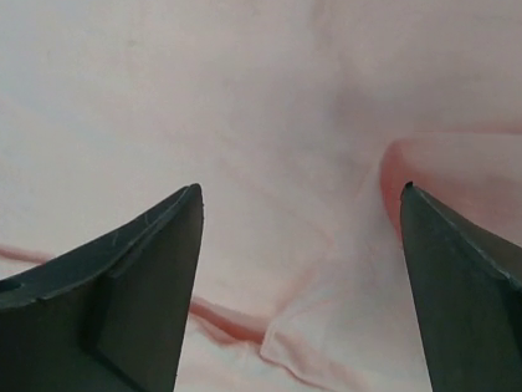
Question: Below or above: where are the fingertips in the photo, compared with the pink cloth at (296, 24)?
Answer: below

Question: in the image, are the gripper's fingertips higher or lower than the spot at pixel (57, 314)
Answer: higher

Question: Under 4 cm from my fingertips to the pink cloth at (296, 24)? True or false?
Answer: false

